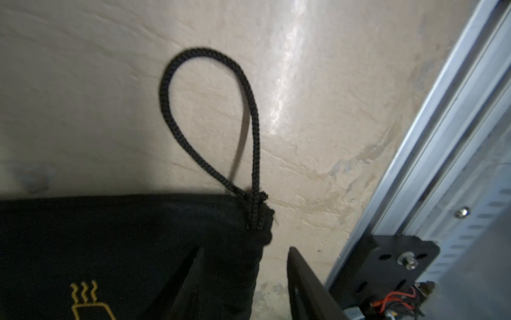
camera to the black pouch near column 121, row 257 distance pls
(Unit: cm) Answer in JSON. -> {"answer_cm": 9}
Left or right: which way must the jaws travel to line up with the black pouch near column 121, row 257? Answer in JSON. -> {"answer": "left"}
